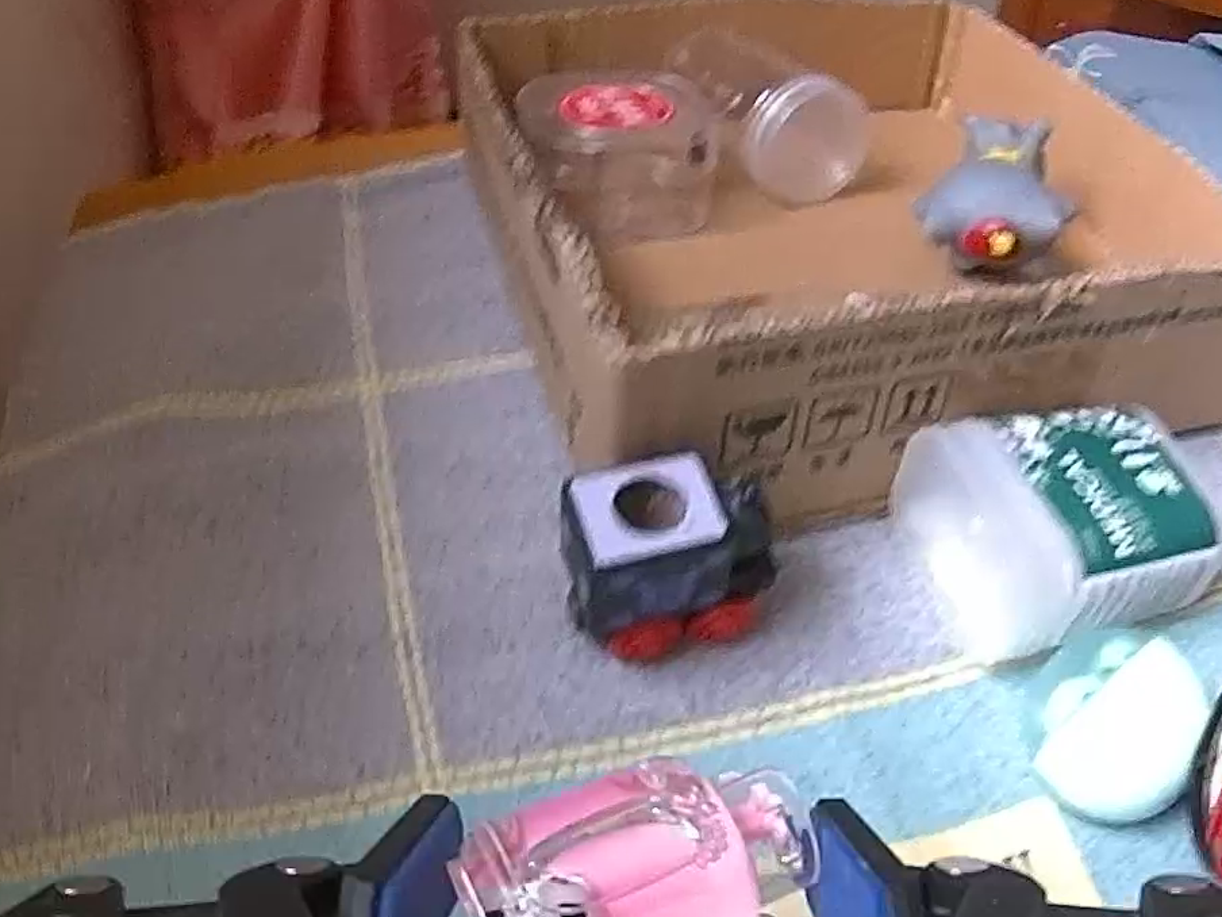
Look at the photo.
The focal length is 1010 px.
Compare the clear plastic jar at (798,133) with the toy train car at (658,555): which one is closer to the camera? the toy train car
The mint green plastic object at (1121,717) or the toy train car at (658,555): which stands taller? the toy train car
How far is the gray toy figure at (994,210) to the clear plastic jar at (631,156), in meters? 0.130 m
